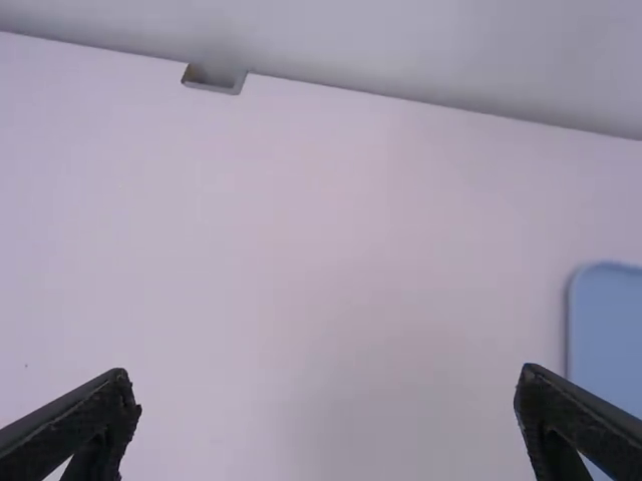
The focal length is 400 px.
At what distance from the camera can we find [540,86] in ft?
1.22

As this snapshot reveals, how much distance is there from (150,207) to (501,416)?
1.094 feet

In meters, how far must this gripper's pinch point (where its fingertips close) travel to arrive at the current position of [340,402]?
0.21

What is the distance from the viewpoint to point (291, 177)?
0.36 meters

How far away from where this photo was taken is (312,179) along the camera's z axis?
362mm

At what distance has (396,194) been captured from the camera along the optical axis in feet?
1.17

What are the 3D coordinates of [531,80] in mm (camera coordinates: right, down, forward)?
(196, -155, 367)

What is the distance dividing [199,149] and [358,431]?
0.28m

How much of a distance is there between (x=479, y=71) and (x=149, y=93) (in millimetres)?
329

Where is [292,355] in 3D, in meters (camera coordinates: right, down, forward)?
(-0.023, 0.085, 0.304)

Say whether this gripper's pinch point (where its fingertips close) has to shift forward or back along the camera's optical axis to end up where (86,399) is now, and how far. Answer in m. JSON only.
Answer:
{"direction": "back", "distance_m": 0.017}

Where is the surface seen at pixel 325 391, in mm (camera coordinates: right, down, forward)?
(2, 109, 294)

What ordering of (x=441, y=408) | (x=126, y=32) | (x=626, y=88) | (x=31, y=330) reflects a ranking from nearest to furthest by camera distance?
(x=441, y=408), (x=31, y=330), (x=626, y=88), (x=126, y=32)

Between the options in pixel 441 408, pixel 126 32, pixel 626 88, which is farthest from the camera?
pixel 126 32

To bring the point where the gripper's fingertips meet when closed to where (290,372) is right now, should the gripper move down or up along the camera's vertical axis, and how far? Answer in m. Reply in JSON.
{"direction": "down", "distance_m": 0.062}

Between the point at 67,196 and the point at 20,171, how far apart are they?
2.31 inches

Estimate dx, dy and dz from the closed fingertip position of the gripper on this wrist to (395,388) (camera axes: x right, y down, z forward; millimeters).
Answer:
(54, 73, 200)

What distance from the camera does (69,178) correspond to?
0.36 meters

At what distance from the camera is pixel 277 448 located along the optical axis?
0.28 metres

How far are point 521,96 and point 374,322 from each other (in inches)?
10.59

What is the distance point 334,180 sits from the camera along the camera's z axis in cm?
36.1

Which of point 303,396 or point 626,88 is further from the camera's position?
point 626,88

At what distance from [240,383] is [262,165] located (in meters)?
0.19

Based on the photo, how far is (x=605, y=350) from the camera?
11.86 inches

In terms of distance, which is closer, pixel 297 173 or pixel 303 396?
pixel 303 396

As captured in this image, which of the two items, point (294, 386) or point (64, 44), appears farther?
point (64, 44)

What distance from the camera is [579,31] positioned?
317mm
